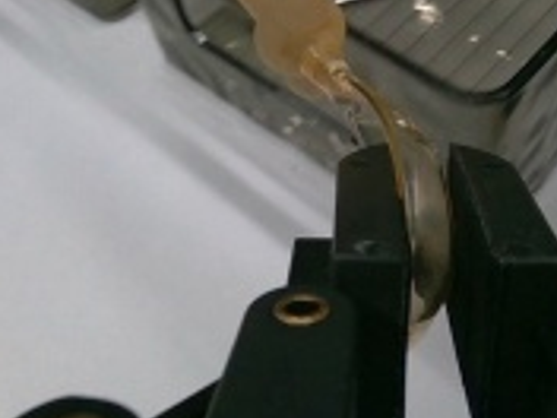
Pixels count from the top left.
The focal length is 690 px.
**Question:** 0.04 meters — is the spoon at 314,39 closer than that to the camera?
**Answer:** Nope

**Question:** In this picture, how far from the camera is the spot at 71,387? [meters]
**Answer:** ~0.208 meters

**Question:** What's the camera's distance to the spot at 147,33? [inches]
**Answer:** ~11.0 inches

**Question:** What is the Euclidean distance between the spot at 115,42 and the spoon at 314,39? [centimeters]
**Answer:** ~20.2 centimeters

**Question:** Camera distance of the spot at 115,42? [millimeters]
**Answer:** ~281 millimeters

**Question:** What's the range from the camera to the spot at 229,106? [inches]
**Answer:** ~9.9 inches

